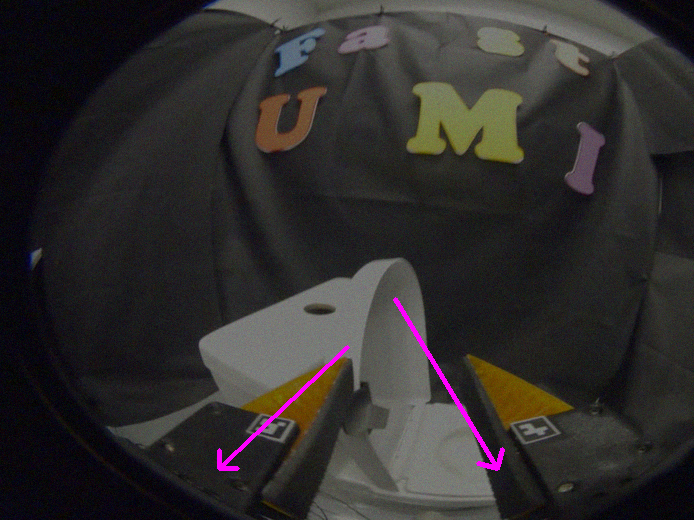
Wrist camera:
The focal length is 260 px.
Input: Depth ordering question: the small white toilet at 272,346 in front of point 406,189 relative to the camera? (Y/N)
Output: Y
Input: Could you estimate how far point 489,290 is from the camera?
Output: 82.7cm
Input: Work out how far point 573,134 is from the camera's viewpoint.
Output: 52.5cm
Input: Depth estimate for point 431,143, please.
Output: 74.6cm
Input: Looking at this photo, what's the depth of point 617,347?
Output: 50.2cm
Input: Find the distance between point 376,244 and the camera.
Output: 92.9cm
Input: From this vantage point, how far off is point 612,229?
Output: 53.5cm
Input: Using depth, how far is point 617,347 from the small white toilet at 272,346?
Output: 118.3cm
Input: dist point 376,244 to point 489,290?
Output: 46.6cm
